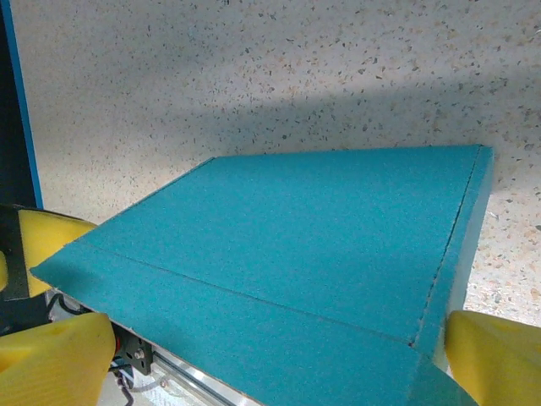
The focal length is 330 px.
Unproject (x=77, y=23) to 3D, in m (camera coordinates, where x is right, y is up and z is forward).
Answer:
(-0.246, 0.232, 0.414)

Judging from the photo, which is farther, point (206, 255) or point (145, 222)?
point (145, 222)

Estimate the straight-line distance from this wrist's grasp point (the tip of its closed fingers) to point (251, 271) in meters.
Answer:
0.032

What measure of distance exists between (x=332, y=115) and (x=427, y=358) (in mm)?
172

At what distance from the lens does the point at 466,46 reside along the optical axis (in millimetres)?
167

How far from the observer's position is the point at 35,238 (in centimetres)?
21.5

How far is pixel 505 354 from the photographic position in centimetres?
6.9

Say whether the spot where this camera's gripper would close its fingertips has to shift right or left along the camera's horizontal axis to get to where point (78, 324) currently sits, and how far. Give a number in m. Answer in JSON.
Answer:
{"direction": "left", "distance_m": 0.049}

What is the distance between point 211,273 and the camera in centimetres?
12.7

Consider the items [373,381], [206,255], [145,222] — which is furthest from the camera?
[145,222]

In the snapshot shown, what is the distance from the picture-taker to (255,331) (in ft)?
0.314

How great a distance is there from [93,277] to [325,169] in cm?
13.3

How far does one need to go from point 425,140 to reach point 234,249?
0.414 ft

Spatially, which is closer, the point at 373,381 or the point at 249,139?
the point at 373,381

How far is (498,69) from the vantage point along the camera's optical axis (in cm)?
16.1

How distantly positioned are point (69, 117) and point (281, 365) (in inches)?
20.45

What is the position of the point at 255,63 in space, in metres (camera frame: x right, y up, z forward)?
(-0.012, 0.109, 0.251)

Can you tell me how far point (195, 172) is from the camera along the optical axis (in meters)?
0.266

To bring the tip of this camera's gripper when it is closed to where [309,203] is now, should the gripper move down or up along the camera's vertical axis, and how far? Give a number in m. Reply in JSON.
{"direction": "up", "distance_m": 0.036}

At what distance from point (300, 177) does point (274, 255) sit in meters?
0.078

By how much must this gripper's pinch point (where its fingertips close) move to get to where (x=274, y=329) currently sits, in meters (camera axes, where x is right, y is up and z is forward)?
(-0.001, -0.001, 0.002)

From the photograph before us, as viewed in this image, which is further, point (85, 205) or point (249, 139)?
point (85, 205)

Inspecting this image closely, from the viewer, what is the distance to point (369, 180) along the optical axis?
0.543 feet

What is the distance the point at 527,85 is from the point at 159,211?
0.206 m

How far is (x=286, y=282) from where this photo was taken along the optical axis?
4.38 inches

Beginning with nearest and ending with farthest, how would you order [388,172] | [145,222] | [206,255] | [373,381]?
[373,381]
[206,255]
[388,172]
[145,222]

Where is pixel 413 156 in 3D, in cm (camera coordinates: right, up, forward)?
(7.7, 2.7, 17.8)
